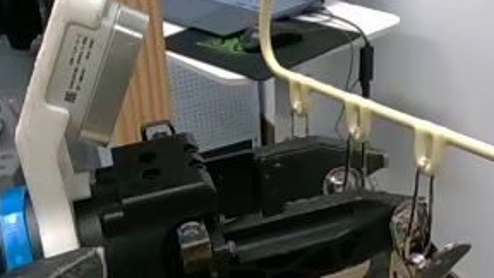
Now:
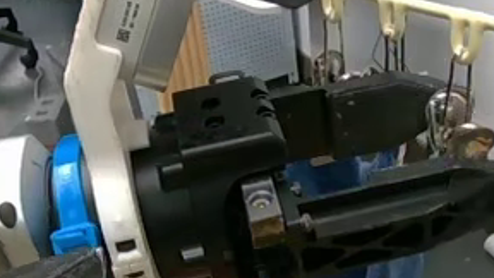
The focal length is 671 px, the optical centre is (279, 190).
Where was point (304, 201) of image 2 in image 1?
moved
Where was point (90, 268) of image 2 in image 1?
on the gripper
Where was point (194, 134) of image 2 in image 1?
moved
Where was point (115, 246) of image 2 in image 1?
out of view
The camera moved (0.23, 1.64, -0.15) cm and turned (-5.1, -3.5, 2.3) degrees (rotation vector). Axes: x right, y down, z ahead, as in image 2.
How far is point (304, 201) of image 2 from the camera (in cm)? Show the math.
In image 1: it moved, so can't triangulate
Depth by eye ~ 19.1 cm
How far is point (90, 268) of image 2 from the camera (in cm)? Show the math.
In image 1: it moves with the camera, so can't triangulate
Depth by eye ~ 10.0 cm
